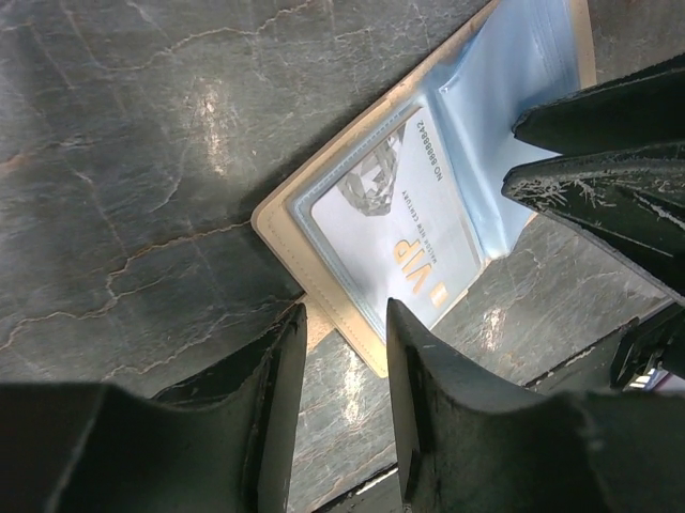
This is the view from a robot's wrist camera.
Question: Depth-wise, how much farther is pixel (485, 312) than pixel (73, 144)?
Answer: 5.2 in more distance.

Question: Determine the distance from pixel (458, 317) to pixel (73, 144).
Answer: Around 7.0 in, point to point.

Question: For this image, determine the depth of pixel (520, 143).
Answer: I'd say 7.0 in.

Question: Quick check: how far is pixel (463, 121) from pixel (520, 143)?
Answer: My estimate is 1.6 in.

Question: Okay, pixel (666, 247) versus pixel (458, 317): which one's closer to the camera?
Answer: Pixel (666, 247) is nearer.

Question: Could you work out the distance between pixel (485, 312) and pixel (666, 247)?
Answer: The distance is about 3.8 in.

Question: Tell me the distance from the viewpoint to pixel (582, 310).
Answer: Around 12.0 in.

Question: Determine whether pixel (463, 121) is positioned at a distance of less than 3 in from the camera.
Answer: no

